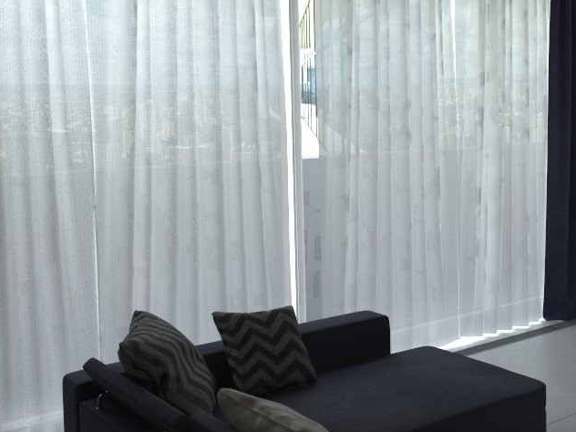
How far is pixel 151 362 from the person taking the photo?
3002 millimetres

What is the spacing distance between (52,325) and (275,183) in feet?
4.51

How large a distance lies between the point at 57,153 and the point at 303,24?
5.47 feet

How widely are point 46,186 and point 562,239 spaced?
12.2 feet

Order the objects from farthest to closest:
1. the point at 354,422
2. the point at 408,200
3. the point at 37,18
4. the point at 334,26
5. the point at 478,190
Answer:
the point at 478,190
the point at 408,200
the point at 334,26
the point at 37,18
the point at 354,422

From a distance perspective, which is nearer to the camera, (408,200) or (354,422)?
(354,422)

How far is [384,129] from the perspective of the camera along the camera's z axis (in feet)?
15.9

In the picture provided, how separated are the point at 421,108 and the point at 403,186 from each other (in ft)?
1.67

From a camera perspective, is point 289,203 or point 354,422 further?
point 289,203

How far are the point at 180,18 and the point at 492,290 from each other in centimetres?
283

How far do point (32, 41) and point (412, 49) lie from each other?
2.30 meters

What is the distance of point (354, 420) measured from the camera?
3238 millimetres

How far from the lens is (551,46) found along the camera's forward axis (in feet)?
18.4

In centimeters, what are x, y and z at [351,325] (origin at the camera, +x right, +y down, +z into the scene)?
(32, 55, 406)

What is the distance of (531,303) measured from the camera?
227 inches

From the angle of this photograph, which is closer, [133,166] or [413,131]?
[133,166]

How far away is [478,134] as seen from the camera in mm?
5240

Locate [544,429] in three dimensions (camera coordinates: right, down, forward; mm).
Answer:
(1172, 975, 3669)

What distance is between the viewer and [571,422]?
3.96 metres

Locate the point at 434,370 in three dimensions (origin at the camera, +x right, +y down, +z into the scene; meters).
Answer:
(0.70, 0.73, 3.84)

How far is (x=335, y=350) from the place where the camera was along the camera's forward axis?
4021 millimetres

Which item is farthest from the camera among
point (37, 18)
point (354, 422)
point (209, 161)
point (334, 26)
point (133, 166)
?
point (334, 26)

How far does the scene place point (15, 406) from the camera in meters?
3.87
